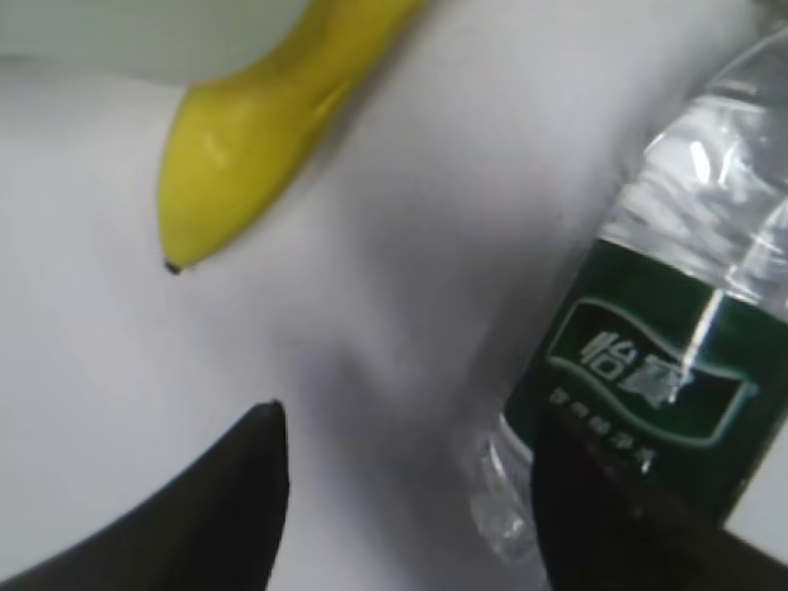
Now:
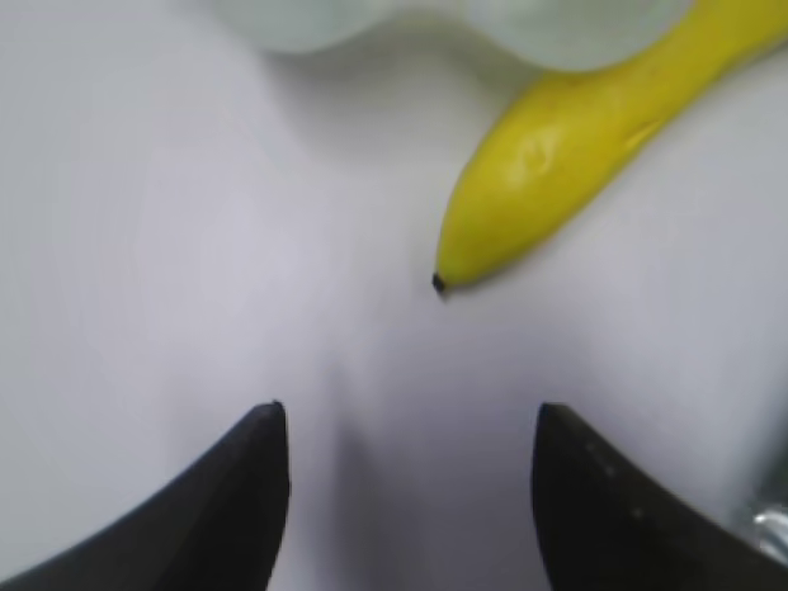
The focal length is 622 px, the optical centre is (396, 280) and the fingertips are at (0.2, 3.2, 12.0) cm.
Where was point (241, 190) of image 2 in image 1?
out of view
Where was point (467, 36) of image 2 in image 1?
out of view
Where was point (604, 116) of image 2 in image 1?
[275, 99]
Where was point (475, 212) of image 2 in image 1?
[175, 210]
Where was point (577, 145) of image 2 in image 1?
[258, 129]
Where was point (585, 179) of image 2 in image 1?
[283, 154]
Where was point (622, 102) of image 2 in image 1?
[292, 80]
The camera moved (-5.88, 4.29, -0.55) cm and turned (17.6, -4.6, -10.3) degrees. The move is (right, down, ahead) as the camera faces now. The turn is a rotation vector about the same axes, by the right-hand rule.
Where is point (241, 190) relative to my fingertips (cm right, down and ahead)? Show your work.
Match in image 1: out of view, so can't triangulate
Estimated depth ≈ 18.5 cm
Right of the camera = (x − centre x) × depth ÷ focal length = (241 − 396) × 18.5 ÷ 622 = -4.6 cm
Down from the camera = (y − centre y) × depth ÷ focal length = (190 − 280) × 18.5 ÷ 622 = -2.7 cm
Offset = (right, down, depth) − fingertips = (-4.6, -2.7, 18.5) − (0.2, 3.2, 12.0) = (-4.8, -5.9, 6.5) cm
Between the fingers? no
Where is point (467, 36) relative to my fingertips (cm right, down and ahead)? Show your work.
Match in image 1: out of view, so can't triangulate
Estimated depth ≈ 18.7 cm
Right of the camera = (x − centre x) × depth ÷ focal length = (467 − 396) × 18.7 ÷ 622 = 2.1 cm
Down from the camera = (y − centre y) × depth ÷ focal length = (36 − 280) × 18.7 ÷ 622 = -7.3 cm
Offset = (right, down, depth) − fingertips = (2.1, -7.3, 18.7) − (0.2, 3.2, 12.0) = (1.9, -10.5, 6.7) cm
Between the fingers? no
